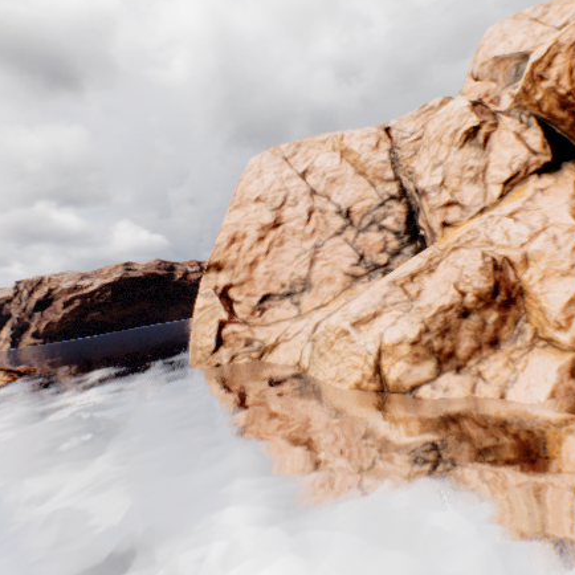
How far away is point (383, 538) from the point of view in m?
15.0

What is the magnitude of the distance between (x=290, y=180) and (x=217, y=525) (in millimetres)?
48823

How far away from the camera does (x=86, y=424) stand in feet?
104

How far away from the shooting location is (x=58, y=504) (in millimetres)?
20494

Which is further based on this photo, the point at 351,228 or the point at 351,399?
the point at 351,228

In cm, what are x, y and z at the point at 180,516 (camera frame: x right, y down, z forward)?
(-429, 895, 1800)

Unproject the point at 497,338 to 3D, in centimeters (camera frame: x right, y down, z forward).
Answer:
(1324, 301, 2794)

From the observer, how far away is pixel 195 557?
15420mm

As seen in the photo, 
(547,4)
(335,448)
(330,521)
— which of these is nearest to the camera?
(330,521)

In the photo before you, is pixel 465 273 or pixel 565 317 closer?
pixel 565 317

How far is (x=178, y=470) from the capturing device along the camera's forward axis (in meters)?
22.0

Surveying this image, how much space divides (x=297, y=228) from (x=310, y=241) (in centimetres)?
290

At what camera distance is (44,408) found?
1505 inches

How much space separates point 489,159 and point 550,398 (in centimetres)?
2224

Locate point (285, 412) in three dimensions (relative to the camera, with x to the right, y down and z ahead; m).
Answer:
(-0.18, 7.72, 28.06)

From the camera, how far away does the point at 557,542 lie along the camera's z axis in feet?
45.3

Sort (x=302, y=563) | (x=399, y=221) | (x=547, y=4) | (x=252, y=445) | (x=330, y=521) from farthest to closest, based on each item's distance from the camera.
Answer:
1. (x=547, y=4)
2. (x=399, y=221)
3. (x=252, y=445)
4. (x=330, y=521)
5. (x=302, y=563)

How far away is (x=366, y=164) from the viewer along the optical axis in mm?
54035

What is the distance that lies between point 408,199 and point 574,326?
93.7 feet

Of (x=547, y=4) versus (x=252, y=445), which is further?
(x=547, y=4)

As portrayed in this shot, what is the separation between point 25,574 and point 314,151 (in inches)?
2178

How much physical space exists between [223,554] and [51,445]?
61.4ft

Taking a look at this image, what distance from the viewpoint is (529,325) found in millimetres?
27284
